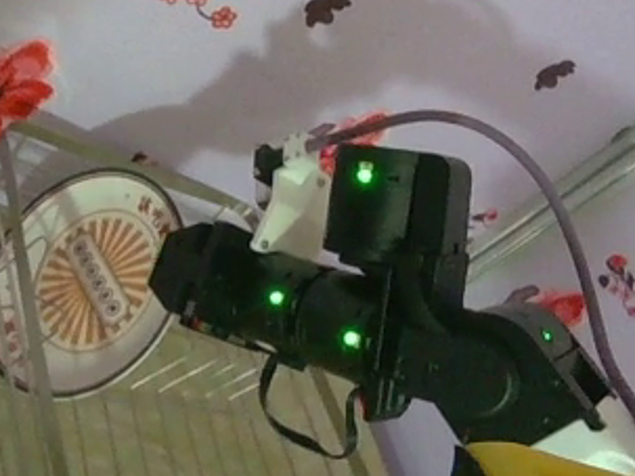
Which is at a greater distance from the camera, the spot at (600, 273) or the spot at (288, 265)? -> Probably the spot at (600, 273).
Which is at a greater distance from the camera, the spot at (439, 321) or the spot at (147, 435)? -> Probably the spot at (147, 435).
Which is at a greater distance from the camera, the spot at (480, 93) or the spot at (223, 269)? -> Probably the spot at (480, 93).
